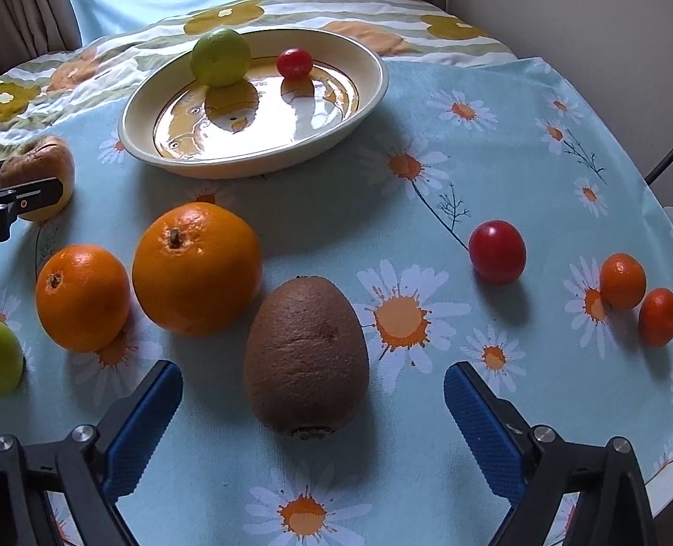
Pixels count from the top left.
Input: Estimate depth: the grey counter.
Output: No grey counter in view, so I can't say.
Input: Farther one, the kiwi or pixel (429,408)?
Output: Pixel (429,408), it's more distant.
